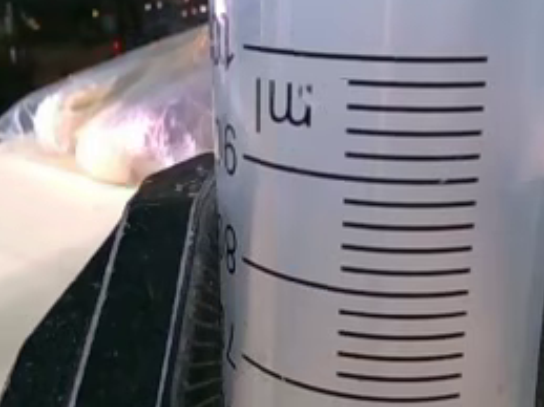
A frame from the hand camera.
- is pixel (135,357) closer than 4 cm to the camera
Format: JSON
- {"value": false}
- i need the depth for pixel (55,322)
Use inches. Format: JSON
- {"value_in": 2.7}
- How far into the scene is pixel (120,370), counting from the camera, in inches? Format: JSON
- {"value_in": 2.5}
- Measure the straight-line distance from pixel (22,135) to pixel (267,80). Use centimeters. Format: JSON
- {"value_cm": 64.8}
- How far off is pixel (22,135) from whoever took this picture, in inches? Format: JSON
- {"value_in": 26.9}
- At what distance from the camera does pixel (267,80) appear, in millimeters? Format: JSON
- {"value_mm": 71}
